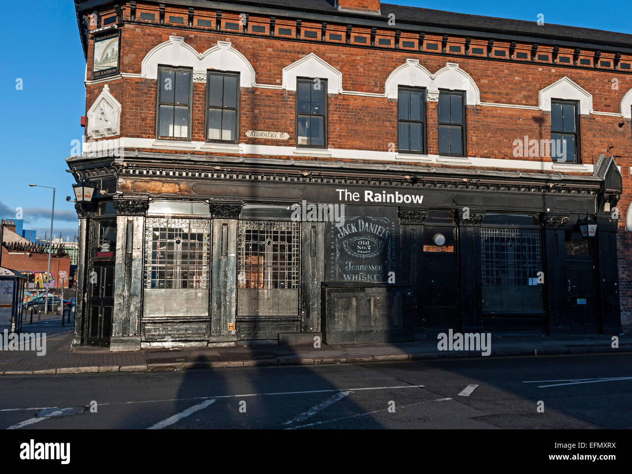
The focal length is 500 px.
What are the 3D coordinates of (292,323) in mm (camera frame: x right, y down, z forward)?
(-707, 2579, 14877)

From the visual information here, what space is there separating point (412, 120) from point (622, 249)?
8.77 meters

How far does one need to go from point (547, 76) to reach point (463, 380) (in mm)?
12645

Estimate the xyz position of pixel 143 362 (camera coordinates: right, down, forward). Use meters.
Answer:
(-4.09, 2.97, 11.91)

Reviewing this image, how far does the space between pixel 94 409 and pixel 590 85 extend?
1844 centimetres

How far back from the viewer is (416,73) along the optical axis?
16489 millimetres

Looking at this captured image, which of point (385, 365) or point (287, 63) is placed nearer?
point (385, 365)

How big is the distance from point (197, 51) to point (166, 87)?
142 centimetres

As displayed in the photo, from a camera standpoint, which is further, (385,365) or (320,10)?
(320,10)

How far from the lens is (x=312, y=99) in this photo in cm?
1576

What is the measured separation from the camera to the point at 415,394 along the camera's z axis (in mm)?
8260

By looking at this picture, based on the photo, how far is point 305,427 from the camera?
246 inches

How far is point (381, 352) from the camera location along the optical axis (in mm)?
13322

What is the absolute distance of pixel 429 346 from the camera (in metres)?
14.4

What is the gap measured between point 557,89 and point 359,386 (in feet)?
45.3

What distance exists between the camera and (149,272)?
1412cm

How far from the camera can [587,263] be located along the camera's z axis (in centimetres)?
1717

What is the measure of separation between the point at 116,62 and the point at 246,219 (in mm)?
5929

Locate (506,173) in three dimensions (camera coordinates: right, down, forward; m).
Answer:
(6.23, -2.08, 16.37)

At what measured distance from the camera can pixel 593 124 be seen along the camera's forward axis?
17.7 m

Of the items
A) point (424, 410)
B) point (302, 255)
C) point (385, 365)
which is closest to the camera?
point (424, 410)
